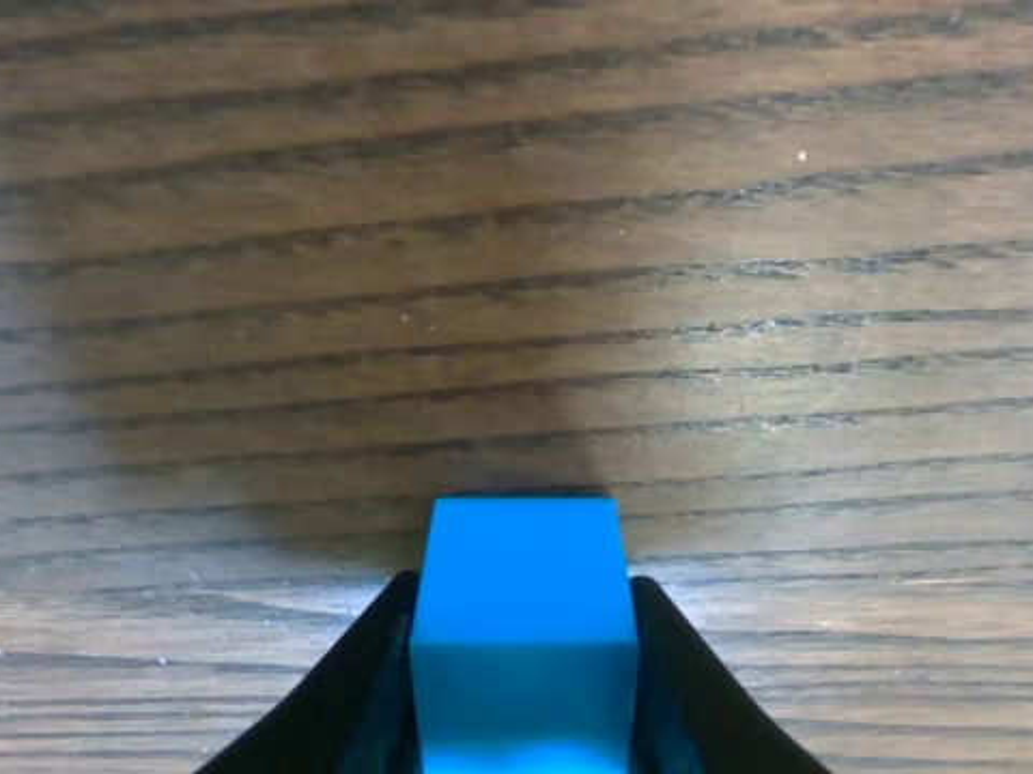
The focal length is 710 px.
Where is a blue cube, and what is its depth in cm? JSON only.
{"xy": [521, 637], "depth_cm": 7.7}
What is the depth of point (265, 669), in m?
0.12
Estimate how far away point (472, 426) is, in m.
0.10
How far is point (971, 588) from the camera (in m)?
0.12
